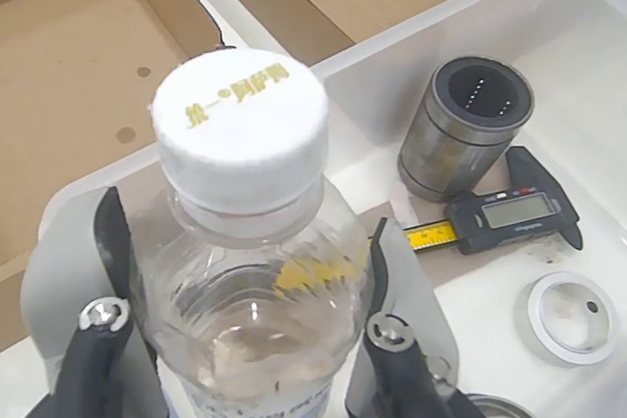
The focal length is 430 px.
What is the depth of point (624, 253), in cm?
24.6
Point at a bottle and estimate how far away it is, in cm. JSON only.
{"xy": [252, 254], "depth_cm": 9.8}
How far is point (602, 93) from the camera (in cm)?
23.8
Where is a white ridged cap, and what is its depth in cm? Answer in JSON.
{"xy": [241, 120], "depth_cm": 8.1}
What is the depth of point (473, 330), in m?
0.231
